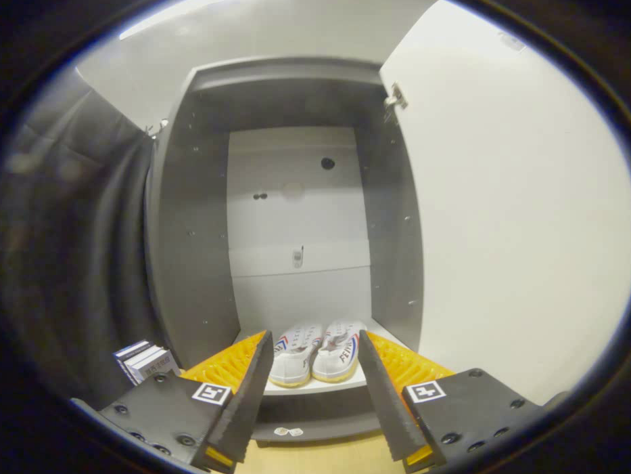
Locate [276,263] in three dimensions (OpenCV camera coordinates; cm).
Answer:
(-9.4, 7.2, 51.8)

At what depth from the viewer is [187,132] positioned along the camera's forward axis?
10.98 inches

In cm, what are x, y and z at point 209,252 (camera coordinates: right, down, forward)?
(-19.9, 3.3, 38.5)

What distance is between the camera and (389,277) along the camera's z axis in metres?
0.419

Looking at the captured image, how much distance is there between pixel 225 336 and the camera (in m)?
0.374

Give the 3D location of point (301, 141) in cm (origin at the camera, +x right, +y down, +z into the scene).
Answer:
(-3.9, -30.4, 56.2)

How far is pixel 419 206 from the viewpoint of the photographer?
0.975 feet

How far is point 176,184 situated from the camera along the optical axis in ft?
0.857

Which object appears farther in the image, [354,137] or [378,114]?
[354,137]

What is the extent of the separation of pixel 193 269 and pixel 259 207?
26.9 centimetres

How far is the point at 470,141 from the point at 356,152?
1.442ft

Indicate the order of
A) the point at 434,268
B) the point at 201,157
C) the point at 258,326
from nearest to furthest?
1. the point at 434,268
2. the point at 201,157
3. the point at 258,326

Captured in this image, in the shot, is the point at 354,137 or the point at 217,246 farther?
the point at 354,137

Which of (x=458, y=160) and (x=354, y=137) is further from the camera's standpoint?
(x=354, y=137)

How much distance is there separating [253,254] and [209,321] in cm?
22.6

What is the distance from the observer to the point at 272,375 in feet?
0.799

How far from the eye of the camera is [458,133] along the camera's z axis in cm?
18.3

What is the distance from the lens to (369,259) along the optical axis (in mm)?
546

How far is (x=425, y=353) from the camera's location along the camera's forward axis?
261mm

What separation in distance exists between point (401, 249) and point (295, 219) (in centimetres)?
27.1

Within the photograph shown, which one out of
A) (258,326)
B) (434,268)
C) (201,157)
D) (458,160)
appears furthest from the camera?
(258,326)

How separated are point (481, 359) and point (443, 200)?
0.221 m

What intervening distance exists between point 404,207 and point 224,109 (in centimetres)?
42.9
